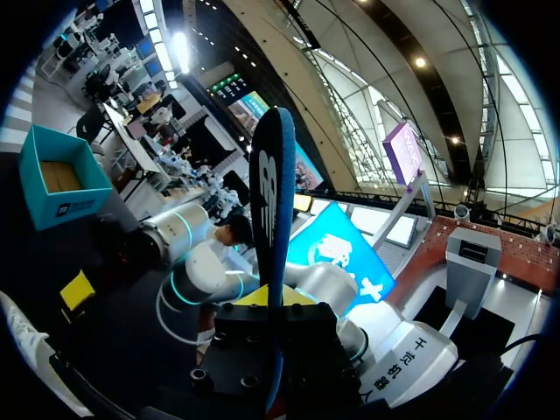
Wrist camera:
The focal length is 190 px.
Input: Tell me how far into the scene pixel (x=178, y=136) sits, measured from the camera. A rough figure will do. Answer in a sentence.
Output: In this image, the depth of pixel (x=178, y=136) is roughly 5.1 meters.
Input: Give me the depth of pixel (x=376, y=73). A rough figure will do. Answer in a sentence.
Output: The camera's distance to pixel (x=376, y=73) comes out to 3.3 meters.
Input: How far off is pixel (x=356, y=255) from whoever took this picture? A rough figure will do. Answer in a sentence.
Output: The estimated depth of pixel (x=356, y=255) from the camera is 1.4 meters.
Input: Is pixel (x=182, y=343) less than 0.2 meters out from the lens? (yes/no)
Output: no
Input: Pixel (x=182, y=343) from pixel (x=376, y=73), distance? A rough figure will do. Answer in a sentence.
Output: The vector from pixel (x=182, y=343) to pixel (x=376, y=73) has a length of 5.9 meters.
